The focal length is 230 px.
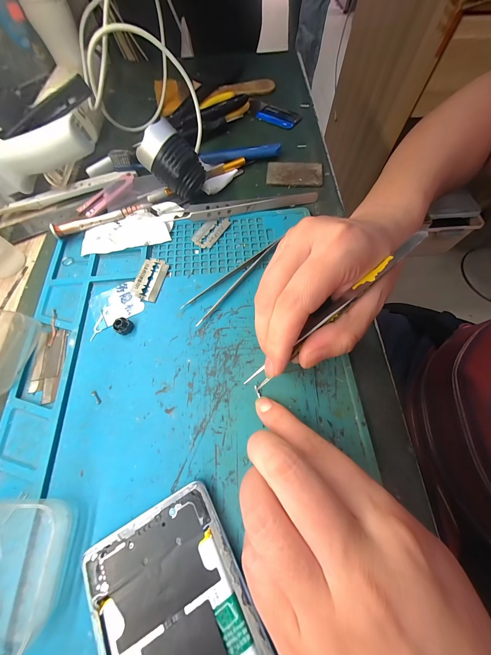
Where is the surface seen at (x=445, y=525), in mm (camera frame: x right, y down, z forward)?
(244, 242, 276)

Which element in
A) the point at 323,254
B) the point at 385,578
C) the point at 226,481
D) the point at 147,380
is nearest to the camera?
the point at 385,578

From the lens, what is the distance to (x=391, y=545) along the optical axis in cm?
8.6

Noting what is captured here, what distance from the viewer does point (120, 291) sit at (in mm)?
198

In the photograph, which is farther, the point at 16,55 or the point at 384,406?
the point at 16,55

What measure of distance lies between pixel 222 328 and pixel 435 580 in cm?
16.1

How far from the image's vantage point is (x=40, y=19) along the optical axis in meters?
0.282

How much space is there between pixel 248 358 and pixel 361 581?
12.0 cm

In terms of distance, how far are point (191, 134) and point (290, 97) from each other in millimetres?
161

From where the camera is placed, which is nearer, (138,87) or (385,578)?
(385,578)

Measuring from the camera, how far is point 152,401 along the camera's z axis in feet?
0.531

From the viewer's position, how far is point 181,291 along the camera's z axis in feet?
0.645

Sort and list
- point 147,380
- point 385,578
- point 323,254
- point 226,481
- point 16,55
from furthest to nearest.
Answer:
point 16,55
point 147,380
point 226,481
point 323,254
point 385,578

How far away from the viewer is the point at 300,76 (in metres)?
0.335

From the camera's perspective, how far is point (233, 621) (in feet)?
0.364

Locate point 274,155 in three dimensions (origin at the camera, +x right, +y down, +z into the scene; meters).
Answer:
(0.034, -0.196, 0.257)

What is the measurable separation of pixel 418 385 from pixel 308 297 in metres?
0.321

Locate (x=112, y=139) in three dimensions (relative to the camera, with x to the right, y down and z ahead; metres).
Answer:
(-0.168, -0.238, 0.286)

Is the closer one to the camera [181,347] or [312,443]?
[312,443]

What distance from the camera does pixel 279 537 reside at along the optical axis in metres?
0.087

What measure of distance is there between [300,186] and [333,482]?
0.266 meters

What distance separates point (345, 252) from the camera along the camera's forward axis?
4.60 inches

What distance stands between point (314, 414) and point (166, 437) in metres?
0.102
